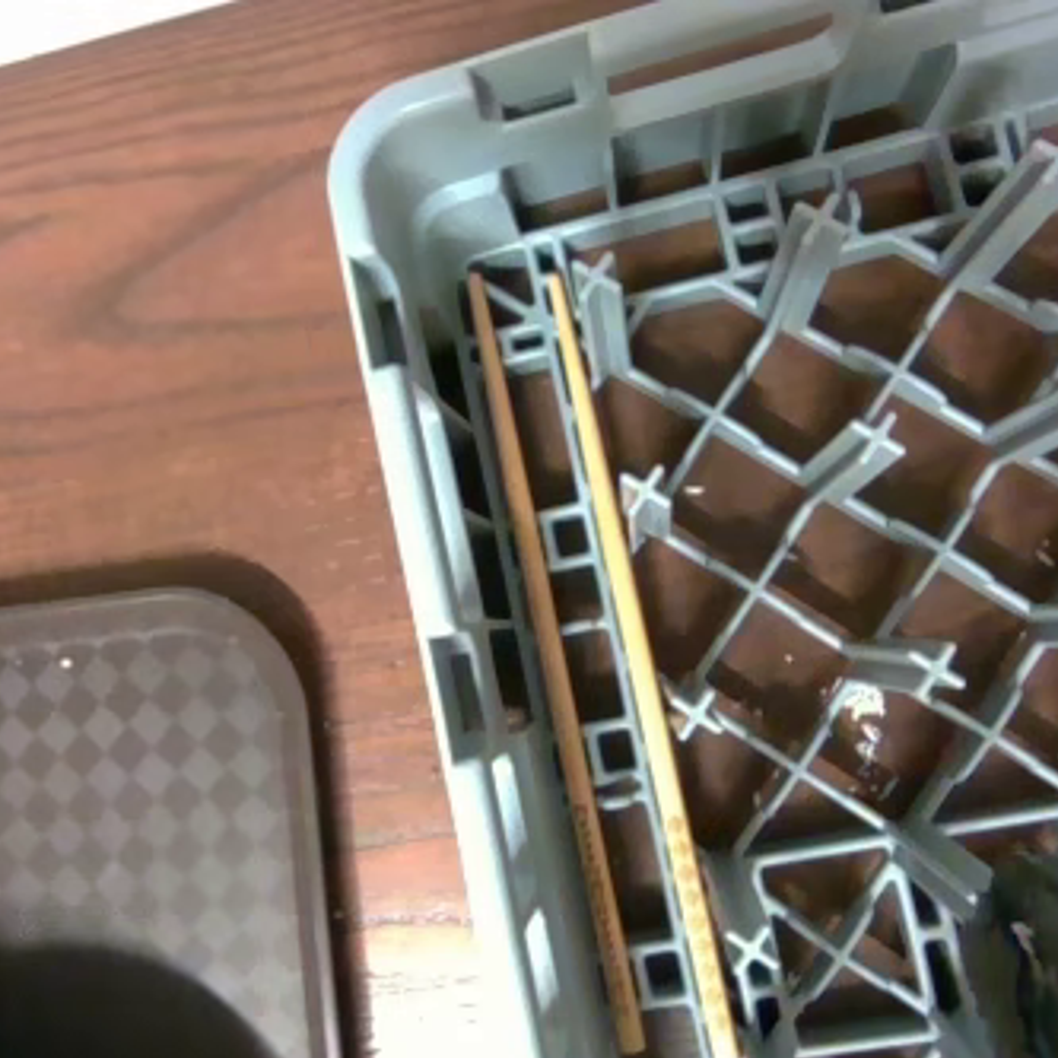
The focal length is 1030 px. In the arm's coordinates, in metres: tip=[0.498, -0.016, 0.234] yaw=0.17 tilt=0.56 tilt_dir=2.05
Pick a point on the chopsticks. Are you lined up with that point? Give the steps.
Chopsticks: pixel (640, 662)
Going straight down, the gripper lands at: (590, 761)
Offset right in the image ≈ 0.014 m
Offset up in the image ≈ 0.030 m
Image right, in the arm's axes = (cos(yaw), sin(yaw)) = (cos(0.17), sin(0.17)) = (0.986, 0.169)
Image up, in the arm's axes = (-sin(yaw), cos(yaw)) = (-0.169, 0.986)
Move = offset right × image right + offset up × image up = 0.014 × (0.986, 0.169) + 0.030 × (-0.169, 0.986) = (0.009, 0.032) m
Goal = tip + move = (0.498, -0.016) + (0.009, 0.032) = (0.507, 0.016) m
Length of the move = √(0.009² + 0.032²) = 0.033 m
Lined up (within 0.02 m)? 0.033 ≥ 0.02, so no
